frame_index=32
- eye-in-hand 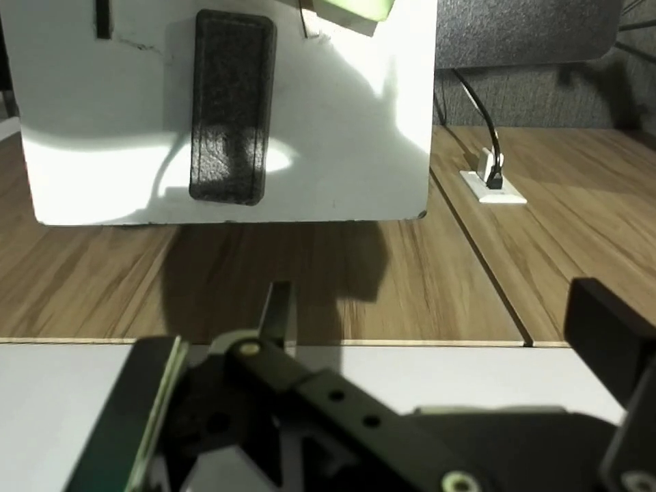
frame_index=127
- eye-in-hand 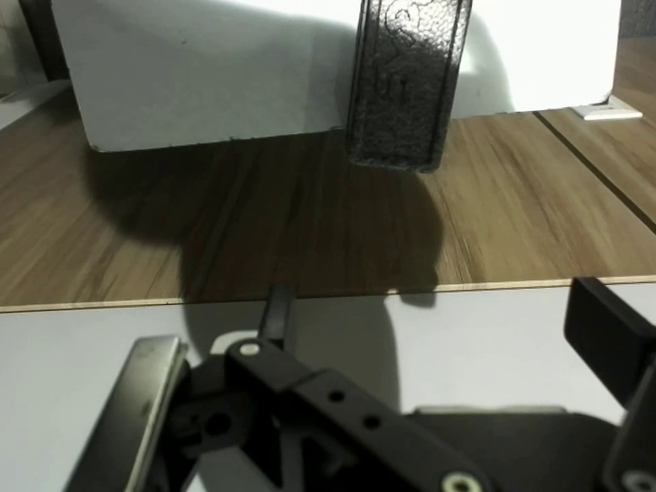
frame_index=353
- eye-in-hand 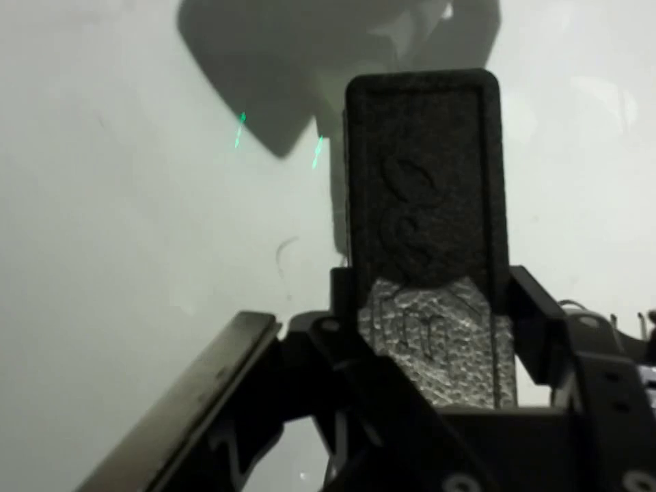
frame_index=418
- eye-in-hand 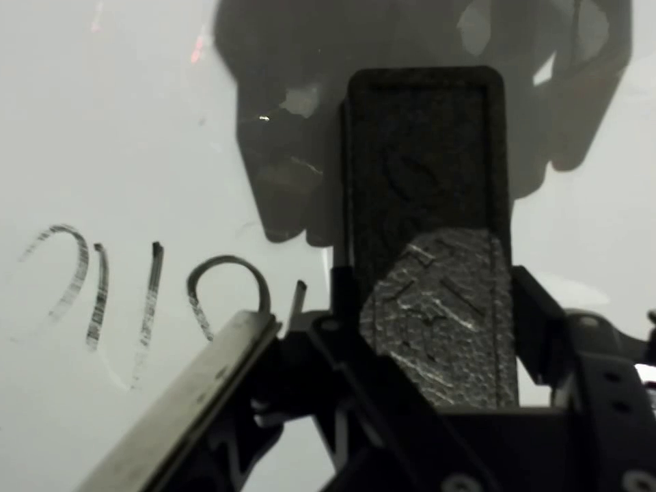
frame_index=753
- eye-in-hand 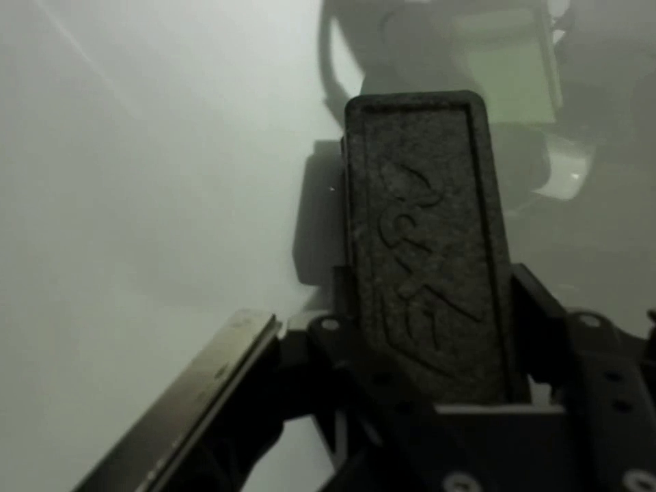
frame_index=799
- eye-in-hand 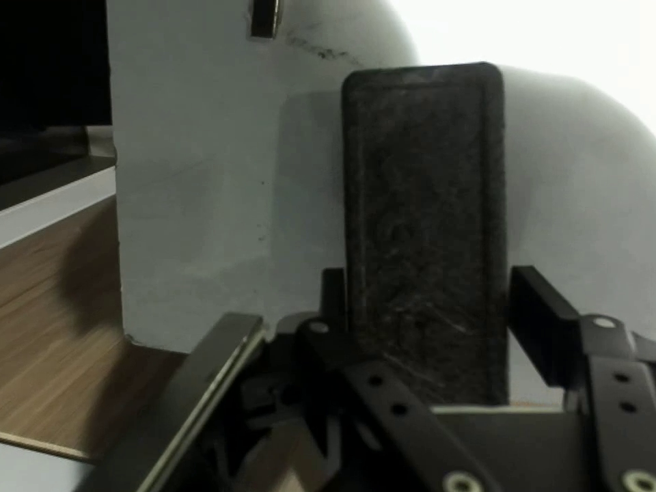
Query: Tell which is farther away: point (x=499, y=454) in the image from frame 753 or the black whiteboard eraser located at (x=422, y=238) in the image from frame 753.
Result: black whiteboard eraser located at (x=422, y=238) in the image from frame 753
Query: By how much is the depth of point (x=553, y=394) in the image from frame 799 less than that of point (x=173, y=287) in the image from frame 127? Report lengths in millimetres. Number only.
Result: 297
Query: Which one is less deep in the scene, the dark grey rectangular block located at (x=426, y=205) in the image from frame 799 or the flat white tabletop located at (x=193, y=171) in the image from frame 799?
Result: dark grey rectangular block
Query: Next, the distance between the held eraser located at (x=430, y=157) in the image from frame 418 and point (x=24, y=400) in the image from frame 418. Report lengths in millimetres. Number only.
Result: 154
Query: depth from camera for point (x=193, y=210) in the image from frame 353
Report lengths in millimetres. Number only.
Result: 258
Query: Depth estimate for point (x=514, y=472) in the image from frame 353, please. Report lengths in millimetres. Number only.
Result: 80
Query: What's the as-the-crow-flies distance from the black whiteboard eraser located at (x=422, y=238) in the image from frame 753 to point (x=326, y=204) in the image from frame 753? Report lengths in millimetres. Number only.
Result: 64
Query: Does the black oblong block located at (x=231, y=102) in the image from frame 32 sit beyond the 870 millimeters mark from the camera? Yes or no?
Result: No.
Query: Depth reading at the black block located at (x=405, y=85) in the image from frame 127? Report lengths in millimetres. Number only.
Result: 253
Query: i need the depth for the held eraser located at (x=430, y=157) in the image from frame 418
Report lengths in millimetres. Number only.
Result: 146
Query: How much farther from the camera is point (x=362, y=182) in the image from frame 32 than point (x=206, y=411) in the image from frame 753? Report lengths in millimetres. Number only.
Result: 278
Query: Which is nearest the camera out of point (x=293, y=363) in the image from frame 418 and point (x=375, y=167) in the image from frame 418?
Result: point (x=293, y=363) in the image from frame 418
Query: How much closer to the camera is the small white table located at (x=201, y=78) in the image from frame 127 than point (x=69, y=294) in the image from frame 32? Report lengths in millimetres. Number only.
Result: 334
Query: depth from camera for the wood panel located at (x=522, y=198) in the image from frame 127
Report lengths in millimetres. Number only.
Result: 546
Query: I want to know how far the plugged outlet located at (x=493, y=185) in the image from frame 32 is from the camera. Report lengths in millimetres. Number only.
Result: 904
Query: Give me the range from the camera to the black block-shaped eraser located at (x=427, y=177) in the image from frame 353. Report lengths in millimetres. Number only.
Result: 152
